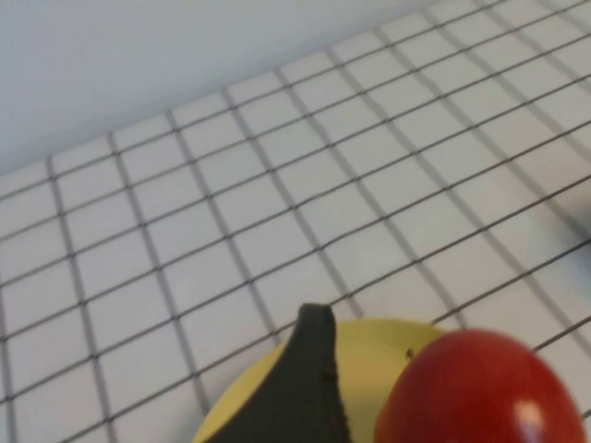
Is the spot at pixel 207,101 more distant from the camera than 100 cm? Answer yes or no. No
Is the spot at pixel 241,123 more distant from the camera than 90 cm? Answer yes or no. No
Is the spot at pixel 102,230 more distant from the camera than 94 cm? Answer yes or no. No
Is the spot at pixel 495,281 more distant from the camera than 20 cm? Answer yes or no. Yes
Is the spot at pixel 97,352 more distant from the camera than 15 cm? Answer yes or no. Yes
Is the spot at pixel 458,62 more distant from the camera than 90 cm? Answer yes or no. No
